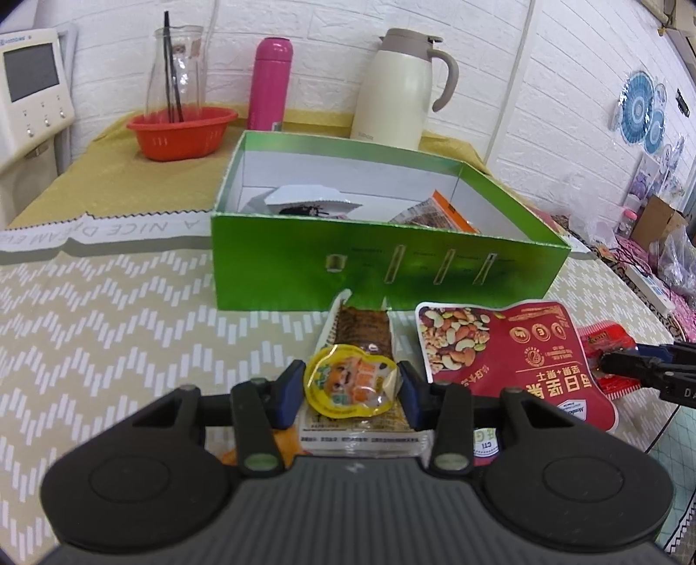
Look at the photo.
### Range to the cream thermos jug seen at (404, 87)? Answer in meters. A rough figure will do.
0.47

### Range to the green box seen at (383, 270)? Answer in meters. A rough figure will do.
0.21

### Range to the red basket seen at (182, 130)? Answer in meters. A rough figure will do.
0.36

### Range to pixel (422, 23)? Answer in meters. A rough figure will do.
0.49

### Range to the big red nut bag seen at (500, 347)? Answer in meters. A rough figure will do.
0.18

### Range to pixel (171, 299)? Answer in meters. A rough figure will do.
0.19

